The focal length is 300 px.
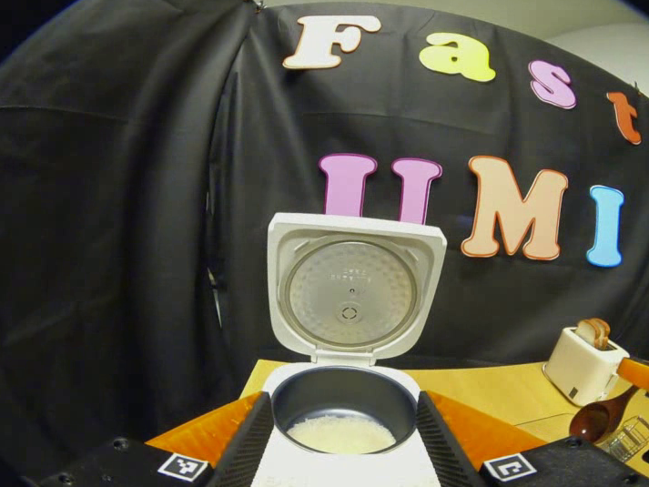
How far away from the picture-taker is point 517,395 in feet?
1.575

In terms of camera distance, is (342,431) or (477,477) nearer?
(477,477)

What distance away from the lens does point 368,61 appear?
26.43 inches

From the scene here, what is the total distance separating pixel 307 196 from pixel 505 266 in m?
0.555

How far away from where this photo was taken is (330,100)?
69.6 centimetres

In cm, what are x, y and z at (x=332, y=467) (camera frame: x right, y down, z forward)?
(0.2, 23.6, 19.6)

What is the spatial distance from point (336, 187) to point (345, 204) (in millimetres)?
54

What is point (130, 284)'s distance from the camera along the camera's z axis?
51.5 cm

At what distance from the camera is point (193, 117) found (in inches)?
22.82

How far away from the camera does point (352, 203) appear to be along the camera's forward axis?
0.696 meters

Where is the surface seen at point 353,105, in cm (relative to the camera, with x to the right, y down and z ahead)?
(6.8, -41.5, 68.5)

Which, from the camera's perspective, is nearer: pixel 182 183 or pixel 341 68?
pixel 182 183

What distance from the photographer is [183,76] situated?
50.8 cm

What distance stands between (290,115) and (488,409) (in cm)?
93.7

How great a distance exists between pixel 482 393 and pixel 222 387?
0.706m

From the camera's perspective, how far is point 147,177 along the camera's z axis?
517 mm

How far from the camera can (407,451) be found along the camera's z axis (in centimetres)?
21.3

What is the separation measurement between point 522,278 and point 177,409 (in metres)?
1.026

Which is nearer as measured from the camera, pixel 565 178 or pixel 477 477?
pixel 477 477

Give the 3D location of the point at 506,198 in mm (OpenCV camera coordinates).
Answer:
(455, -141, 627)

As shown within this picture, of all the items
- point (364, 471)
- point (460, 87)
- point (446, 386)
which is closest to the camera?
point (364, 471)

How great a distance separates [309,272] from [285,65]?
72.7 cm

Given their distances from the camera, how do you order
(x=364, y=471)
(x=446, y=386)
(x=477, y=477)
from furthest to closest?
(x=446, y=386), (x=364, y=471), (x=477, y=477)
